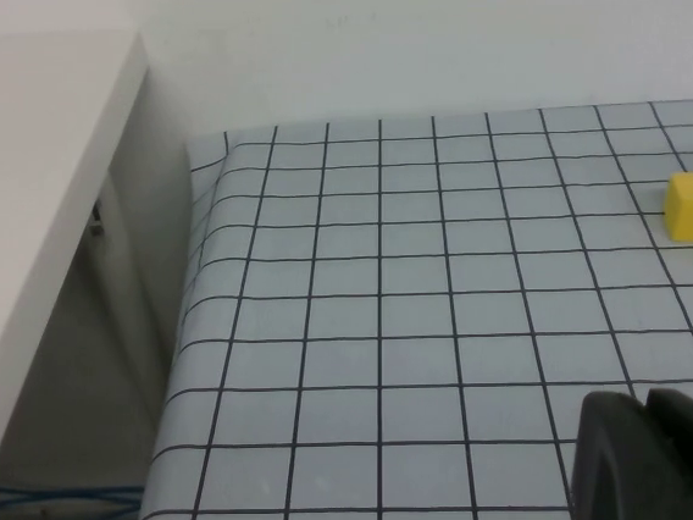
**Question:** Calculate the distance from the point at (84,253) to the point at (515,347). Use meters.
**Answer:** 0.486 m

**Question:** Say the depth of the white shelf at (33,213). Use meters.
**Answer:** 0.490 m

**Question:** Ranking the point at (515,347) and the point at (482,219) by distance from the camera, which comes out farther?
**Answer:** the point at (482,219)

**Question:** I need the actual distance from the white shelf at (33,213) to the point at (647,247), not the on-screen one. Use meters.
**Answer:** 0.440 m

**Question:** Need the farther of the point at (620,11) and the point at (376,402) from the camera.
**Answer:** the point at (620,11)

